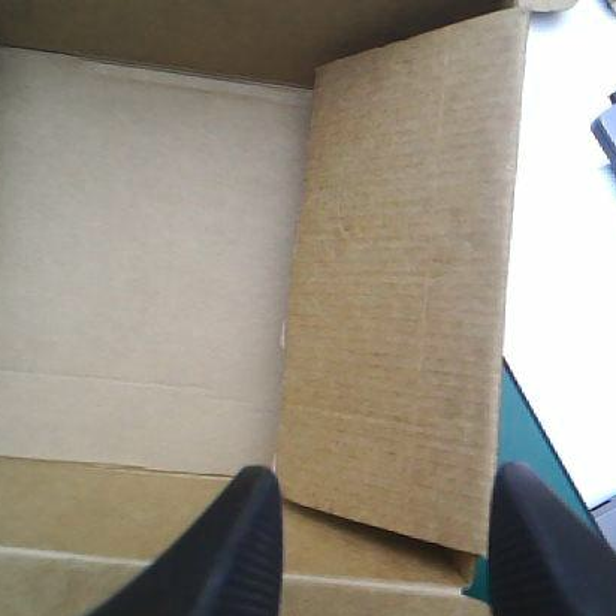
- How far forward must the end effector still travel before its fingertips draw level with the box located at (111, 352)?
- 19.5 cm
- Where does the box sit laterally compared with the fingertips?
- left 11.5 cm
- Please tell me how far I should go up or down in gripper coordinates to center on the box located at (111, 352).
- down 5.3 cm
